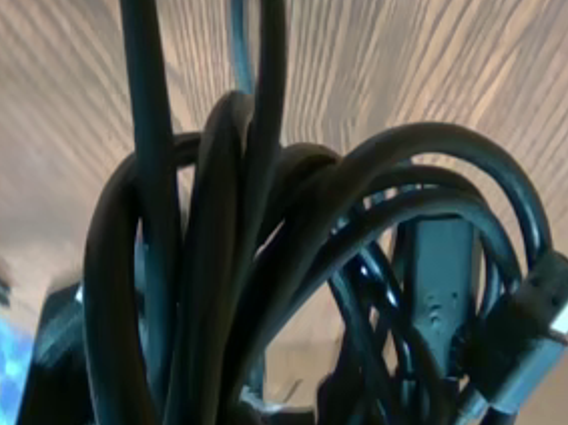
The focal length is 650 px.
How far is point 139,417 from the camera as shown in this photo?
2.88 inches

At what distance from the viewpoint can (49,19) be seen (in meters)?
0.258

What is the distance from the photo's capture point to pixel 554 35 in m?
0.318

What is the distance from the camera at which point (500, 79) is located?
1.142ft

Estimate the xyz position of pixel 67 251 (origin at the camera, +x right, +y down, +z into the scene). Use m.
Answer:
(-0.175, 0.032, 0.509)

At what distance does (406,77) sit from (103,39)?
0.498ft

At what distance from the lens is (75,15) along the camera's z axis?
25.8 centimetres

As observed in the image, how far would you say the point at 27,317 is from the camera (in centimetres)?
68.0

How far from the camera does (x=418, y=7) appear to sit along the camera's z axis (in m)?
0.285

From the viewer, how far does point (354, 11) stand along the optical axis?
0.281 meters

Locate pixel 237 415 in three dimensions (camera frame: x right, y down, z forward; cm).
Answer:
(-0.6, 2.6, 8.4)

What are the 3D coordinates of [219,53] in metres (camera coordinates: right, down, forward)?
(-0.030, -0.073, 0.296)

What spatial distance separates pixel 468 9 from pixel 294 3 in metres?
0.078

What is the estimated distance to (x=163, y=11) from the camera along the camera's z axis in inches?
10.37
